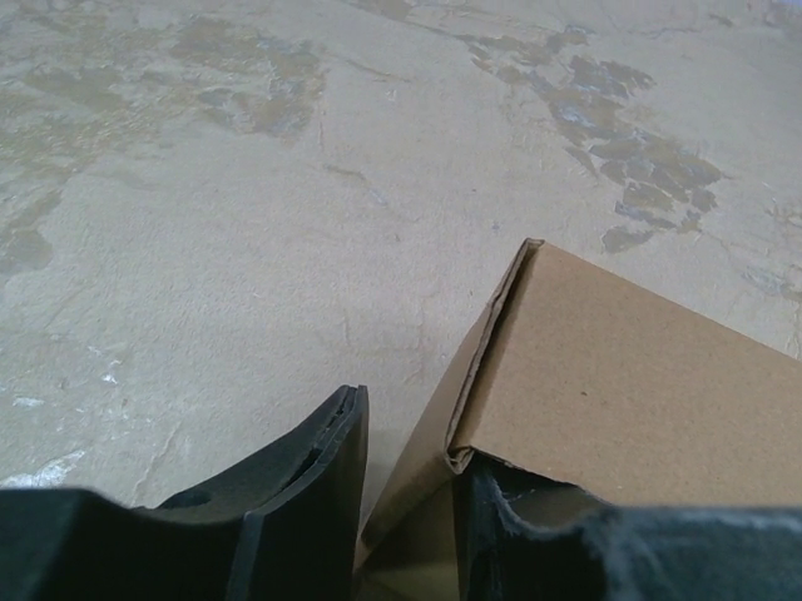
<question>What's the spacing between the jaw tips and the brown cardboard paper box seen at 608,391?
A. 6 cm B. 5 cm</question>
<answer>A</answer>
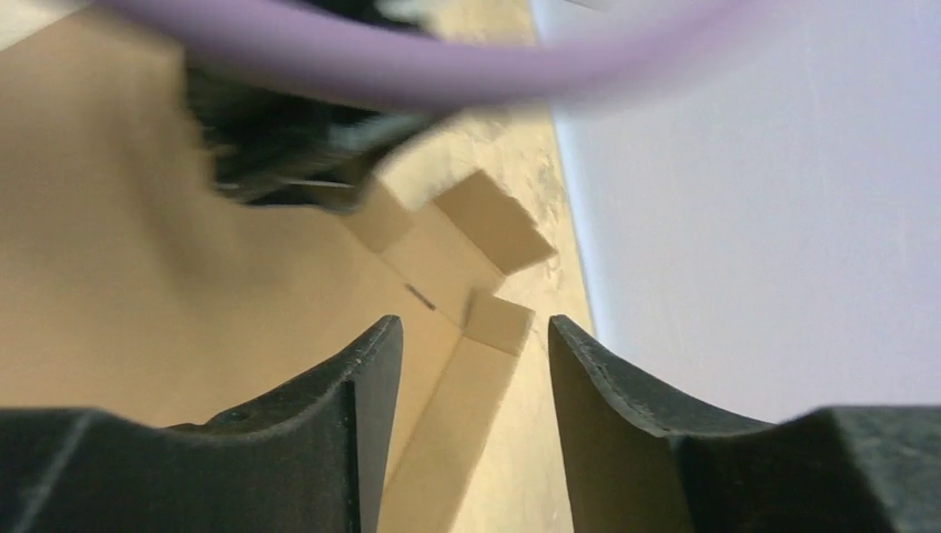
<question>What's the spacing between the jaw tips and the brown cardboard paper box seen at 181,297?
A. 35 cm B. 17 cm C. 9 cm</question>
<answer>B</answer>
